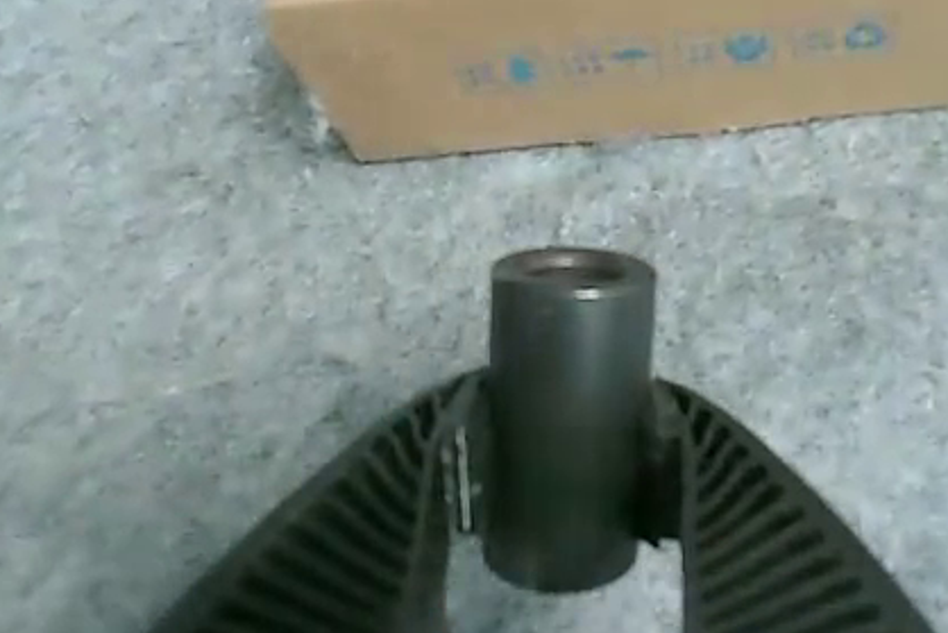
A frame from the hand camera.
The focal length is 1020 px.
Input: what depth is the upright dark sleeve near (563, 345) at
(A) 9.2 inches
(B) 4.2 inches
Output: B
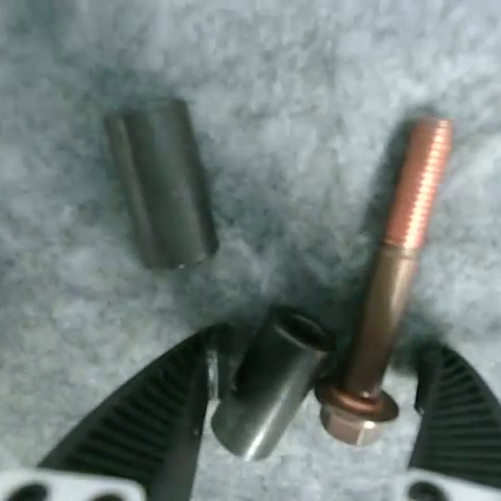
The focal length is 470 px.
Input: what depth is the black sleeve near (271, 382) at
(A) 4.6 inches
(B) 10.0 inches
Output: A
